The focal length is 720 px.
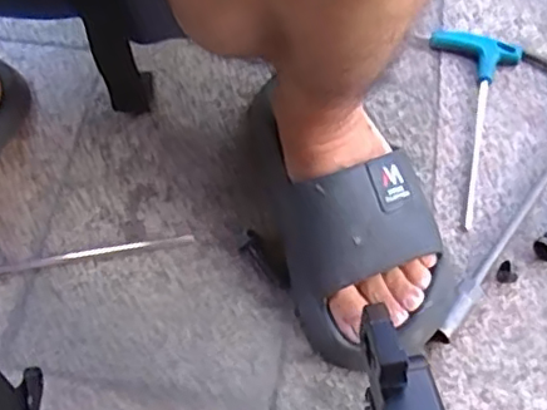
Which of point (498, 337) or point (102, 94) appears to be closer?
point (498, 337)

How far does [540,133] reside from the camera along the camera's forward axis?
1.977ft

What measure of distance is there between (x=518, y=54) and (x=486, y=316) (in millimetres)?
242

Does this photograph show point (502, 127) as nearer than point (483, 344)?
No

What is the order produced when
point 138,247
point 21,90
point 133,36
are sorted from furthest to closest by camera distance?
point 21,90
point 138,247
point 133,36

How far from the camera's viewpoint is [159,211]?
57.4 centimetres

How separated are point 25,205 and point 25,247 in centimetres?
4.1

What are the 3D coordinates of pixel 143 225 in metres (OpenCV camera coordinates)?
(-0.102, 0.016, 0.569)

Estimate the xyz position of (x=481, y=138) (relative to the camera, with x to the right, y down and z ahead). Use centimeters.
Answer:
(17.3, -5.6, 60.1)

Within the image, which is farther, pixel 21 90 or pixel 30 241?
pixel 21 90

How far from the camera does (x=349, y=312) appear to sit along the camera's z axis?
500 millimetres

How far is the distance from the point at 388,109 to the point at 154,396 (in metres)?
0.304

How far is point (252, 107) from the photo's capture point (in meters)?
0.608

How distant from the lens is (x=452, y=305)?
1.681 feet

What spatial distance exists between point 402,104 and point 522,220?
0.468 ft

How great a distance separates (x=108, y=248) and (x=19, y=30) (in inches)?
9.66

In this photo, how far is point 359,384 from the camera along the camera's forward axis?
0.501 meters

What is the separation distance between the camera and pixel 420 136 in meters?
0.605

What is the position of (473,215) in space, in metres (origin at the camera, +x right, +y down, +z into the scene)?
(0.158, 0.008, 0.568)

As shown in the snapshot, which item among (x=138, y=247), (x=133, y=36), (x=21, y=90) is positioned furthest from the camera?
(x=21, y=90)

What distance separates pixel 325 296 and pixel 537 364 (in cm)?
15.7

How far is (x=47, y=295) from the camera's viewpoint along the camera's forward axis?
54.3cm

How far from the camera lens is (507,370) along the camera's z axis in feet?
1.660
